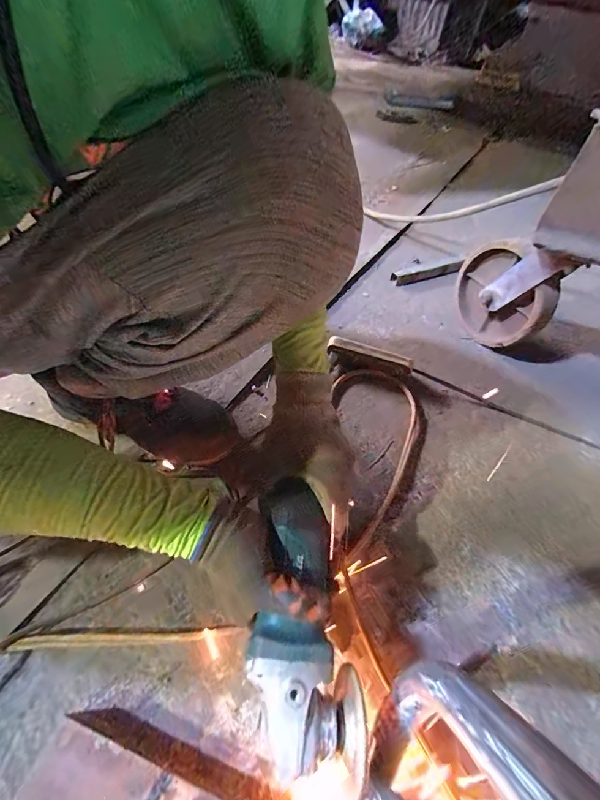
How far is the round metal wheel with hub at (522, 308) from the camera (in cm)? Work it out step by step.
Endpoints: (508, 240), (508, 348)
Actual size ≈ 21.4 cm
Size in pixels = 348 - 240 = 108 px
Focal length ≈ 350 px
Depth = focal length · actual size / size in pixels = 350 · 21.4 / 108 = 69.4 cm
